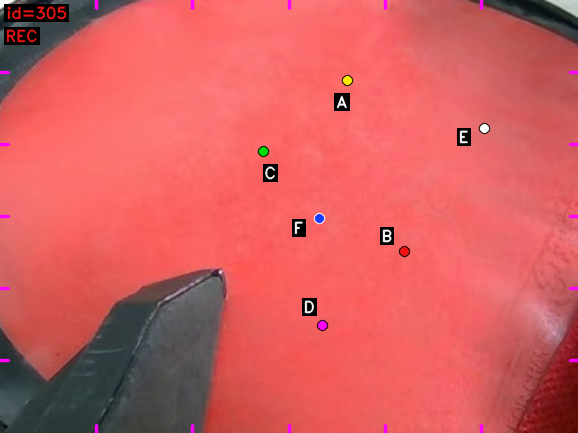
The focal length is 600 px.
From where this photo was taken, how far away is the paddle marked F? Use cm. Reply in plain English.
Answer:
12.4 cm or so.
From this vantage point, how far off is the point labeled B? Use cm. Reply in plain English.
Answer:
About 11.9 cm from the camera.
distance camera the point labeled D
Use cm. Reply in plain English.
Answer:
Looks like 10.8 cm.
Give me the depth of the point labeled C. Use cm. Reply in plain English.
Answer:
I'd estimate 13.6 cm.
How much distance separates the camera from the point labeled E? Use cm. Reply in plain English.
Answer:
14.0 cm or so.
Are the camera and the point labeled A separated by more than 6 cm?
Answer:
yes
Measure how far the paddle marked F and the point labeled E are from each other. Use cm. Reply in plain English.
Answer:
I get 4.9 cm.
